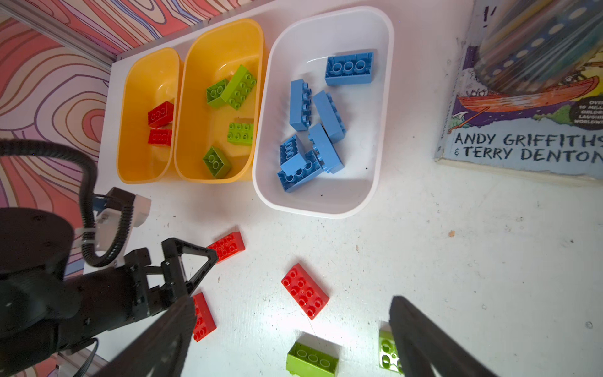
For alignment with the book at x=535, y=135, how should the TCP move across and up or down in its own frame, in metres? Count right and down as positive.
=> (0.248, -0.036)
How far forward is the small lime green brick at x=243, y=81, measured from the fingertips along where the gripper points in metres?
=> 0.343
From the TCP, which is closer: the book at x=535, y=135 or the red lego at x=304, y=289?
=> red lego
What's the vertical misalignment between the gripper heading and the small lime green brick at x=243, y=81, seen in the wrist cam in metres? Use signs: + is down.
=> -0.076
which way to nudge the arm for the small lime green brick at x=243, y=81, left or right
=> left
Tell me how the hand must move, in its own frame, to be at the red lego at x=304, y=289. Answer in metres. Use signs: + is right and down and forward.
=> (0.023, 0.162, 0.140)
